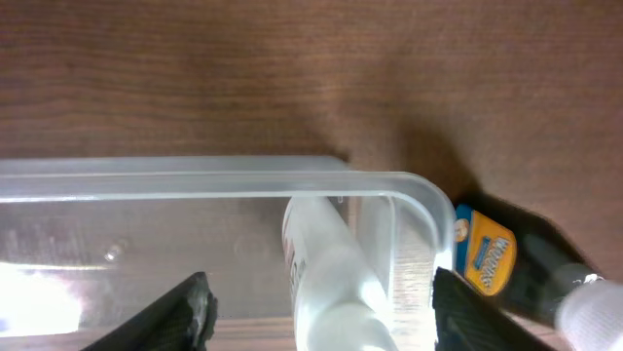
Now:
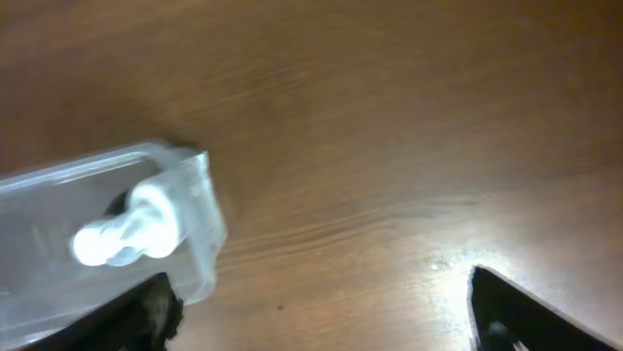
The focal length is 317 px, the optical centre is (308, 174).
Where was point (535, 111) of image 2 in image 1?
out of view
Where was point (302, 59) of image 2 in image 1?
[553, 65]
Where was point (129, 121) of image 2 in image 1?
[243, 90]
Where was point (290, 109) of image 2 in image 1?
[507, 138]
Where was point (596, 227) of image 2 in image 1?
out of view
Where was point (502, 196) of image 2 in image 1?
out of view
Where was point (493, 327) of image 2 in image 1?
on the gripper
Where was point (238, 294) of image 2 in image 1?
out of view
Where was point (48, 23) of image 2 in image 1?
out of view
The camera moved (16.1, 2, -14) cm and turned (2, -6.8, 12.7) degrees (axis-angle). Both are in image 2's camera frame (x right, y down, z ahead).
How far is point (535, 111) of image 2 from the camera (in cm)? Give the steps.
In image 1: out of view, so can't triangulate
Depth ≈ 32.8 cm
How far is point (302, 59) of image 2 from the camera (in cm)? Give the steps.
In image 1: (553, 65)
Lens distortion: small
With the camera's turn undone = (553, 65) rotated by (-2, 6.8, -12.7) degrees = (582, 7)
Parallax in x = 582 − 302 = 280 px
Pixels from centre = 582 − 308 = 274 px
Depth = (focal length × move right − pixels from centre × move ahead) / parallax = (317 × 16.1 − 274 × (-14)) / 280 = (5103.7 − (-3836)) / 280 = 8939.7 / 280 = 31.9 cm
